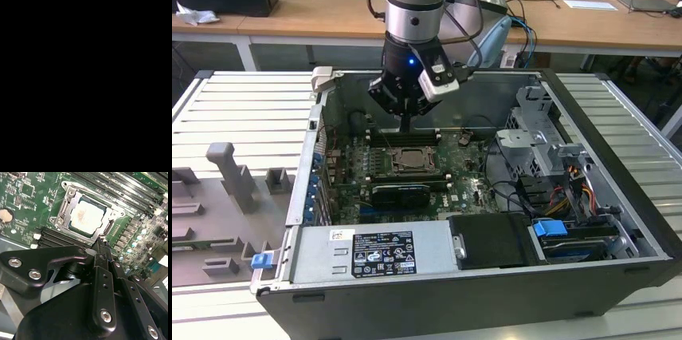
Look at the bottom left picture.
The estimated depth of the cpu cover @ 63,208 from the camera is 204 millimetres.
The spot at pixel 27,211 lies at a distance from the cpu cover @ 63,208 of about 58 millimetres.
In this image, the depth of the spot at pixel 112,203 is roughly 203 millimetres.
In this image, the depth of the spot at pixel 153,239 is roughly 232 millimetres.
Seen from the camera, the spot at pixel 27,211 lies at a depth of 215 millimetres.
Measured in 3D, the distance from the spot at pixel 165,188 to the spot at pixel 153,239 is 81 millimetres.
